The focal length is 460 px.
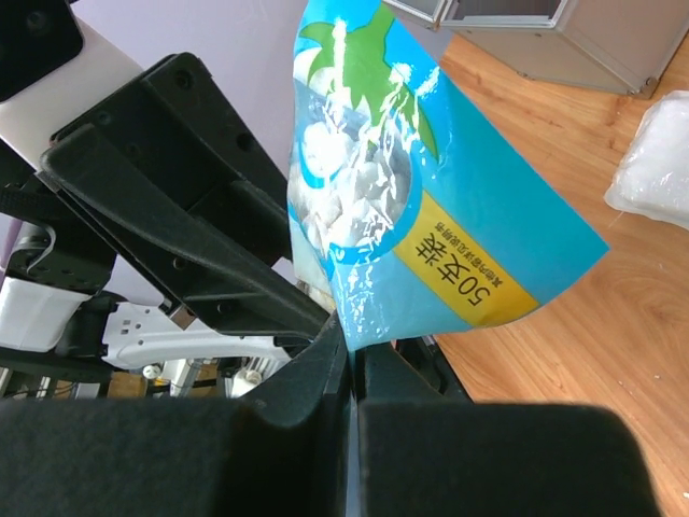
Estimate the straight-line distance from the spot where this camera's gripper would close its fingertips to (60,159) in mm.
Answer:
109

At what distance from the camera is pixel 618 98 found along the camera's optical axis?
1.217 feet

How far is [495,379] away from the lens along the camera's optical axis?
416 millimetres

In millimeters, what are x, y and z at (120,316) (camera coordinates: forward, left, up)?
(505, 236, -61)

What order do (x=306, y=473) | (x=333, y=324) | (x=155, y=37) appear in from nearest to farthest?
(x=306, y=473) → (x=333, y=324) → (x=155, y=37)

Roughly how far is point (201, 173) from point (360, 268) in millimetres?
110

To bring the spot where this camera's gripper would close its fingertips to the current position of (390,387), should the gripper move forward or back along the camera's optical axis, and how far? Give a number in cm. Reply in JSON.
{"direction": "back", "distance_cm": 6.7}

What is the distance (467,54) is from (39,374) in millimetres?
601

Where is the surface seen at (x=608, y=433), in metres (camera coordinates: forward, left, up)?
(0.031, -0.018, -0.012)

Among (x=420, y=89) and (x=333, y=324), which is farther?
(x=333, y=324)

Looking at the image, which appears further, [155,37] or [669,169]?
[155,37]

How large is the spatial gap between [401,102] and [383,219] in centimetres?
2.3

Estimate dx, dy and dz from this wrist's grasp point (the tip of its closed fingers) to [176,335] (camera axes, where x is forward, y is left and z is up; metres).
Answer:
(0.341, 0.177, -0.061)

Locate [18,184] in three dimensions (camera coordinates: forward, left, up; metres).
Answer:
(0.235, 0.158, 0.036)

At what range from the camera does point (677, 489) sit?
0.881 feet

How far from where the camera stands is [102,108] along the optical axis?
173 millimetres

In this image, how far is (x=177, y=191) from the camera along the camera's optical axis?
0.590 ft

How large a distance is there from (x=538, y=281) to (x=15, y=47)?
7.22 inches

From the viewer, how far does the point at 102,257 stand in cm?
29.7

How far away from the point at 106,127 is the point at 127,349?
0.373 meters

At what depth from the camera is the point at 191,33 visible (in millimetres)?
600

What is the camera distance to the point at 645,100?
34.8cm

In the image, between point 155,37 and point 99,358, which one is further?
point 155,37

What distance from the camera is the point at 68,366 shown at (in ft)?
1.571

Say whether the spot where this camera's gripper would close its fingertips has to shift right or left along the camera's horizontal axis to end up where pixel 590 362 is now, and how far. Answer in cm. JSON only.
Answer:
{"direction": "right", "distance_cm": 18.3}

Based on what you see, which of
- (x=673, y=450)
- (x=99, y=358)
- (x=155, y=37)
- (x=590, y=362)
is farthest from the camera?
(x=155, y=37)

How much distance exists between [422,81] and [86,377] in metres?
0.517
